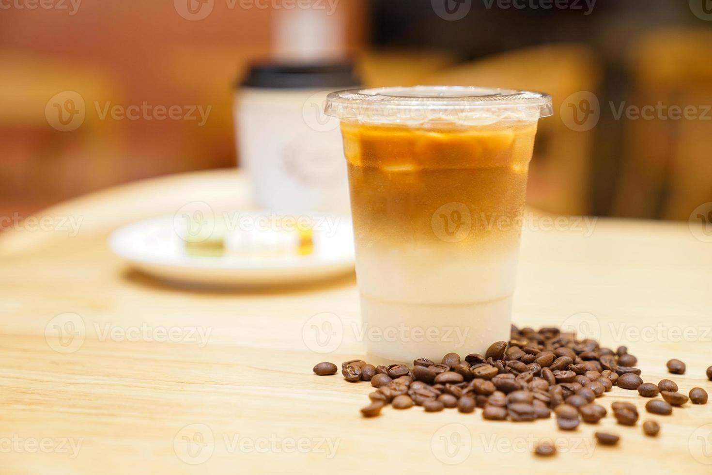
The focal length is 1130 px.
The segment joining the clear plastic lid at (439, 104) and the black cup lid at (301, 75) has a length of 13.0 inches.
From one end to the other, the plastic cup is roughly 4.8 inches.
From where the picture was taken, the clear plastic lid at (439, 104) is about 19.4 inches away.
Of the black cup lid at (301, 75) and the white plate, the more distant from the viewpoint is the black cup lid.
